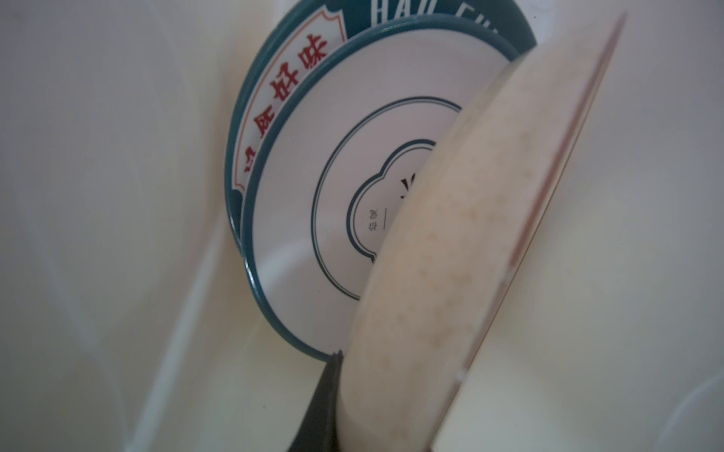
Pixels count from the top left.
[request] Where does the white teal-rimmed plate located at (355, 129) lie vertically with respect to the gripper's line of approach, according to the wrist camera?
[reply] up by 7.2 centimetres
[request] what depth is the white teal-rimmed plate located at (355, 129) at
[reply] 10.6 centimetres
